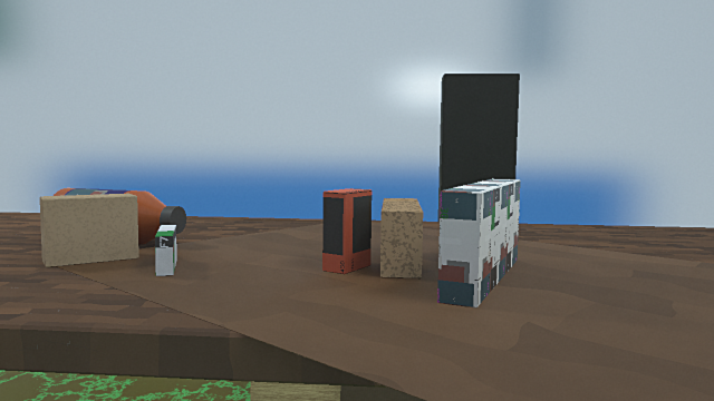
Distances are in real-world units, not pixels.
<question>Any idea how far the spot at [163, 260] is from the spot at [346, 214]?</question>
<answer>16.0 cm.</answer>
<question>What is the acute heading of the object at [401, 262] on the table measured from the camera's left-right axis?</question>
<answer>86 deg.</answer>
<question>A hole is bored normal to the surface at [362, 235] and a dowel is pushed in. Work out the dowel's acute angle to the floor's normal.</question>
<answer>90 deg.</answer>
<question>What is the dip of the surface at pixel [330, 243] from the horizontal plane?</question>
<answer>90 deg.</answer>
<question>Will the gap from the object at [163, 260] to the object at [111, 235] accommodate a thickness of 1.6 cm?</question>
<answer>Yes.</answer>
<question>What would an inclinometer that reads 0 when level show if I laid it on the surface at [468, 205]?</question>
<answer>90 deg.</answer>
